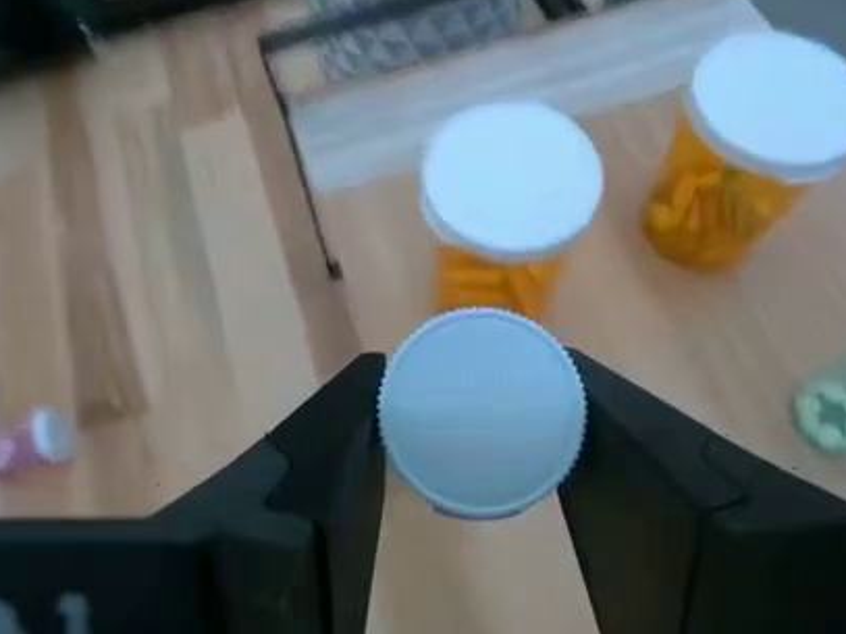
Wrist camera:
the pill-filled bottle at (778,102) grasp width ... 3.9 cm.
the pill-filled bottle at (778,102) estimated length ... 7.2 cm.
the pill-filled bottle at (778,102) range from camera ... 16.8 cm.
